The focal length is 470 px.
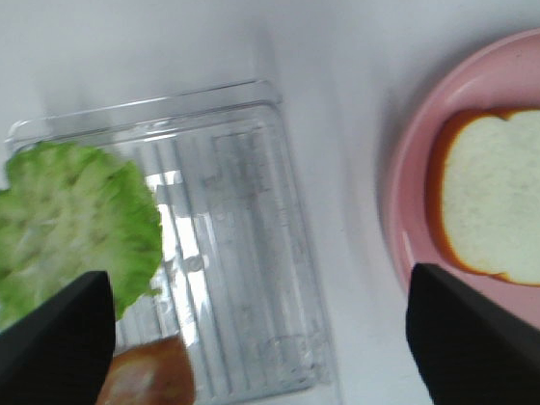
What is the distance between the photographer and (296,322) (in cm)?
29.8

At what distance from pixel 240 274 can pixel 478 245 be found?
0.138 metres

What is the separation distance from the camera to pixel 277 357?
300 millimetres

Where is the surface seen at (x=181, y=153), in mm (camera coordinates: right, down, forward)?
(-52, -29, 278)

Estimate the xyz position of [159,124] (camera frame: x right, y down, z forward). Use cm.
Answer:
(-6.4, -4.5, 27.4)

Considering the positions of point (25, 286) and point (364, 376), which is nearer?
point (25, 286)

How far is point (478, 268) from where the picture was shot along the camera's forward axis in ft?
0.915

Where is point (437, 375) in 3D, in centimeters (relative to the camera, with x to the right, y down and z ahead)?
(3.7, 3.8, 10.9)

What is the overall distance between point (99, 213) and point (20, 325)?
0.176m

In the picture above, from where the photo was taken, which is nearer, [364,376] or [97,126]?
[97,126]

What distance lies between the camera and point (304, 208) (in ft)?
0.951

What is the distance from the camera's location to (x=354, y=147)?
0.943 ft

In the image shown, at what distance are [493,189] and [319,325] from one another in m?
0.128

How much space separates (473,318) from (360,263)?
0.678ft

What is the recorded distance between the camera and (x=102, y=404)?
0.866 feet

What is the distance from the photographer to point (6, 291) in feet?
0.658

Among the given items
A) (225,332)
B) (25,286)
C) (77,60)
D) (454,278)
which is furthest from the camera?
(225,332)

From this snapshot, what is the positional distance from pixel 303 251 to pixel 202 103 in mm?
107

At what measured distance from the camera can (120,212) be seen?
26.7 centimetres

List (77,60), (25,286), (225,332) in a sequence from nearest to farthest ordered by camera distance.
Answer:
(25,286) → (77,60) → (225,332)

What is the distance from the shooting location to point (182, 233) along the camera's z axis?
28.4 cm

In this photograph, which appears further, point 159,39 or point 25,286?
point 159,39

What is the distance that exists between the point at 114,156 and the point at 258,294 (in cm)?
11.9
